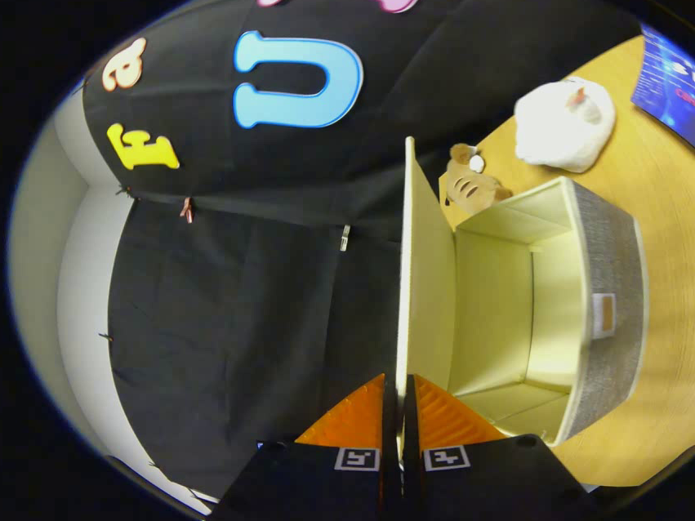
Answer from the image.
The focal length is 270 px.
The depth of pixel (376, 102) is 52 cm.
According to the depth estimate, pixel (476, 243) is 34 cm from the camera.
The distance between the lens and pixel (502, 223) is 30 cm.
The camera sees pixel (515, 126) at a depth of 45 cm.
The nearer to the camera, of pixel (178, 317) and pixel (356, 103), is pixel (356, 103).
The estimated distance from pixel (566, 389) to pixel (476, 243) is 28 cm.
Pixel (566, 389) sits 23 cm from the camera.
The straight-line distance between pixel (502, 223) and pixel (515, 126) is 37 cm.
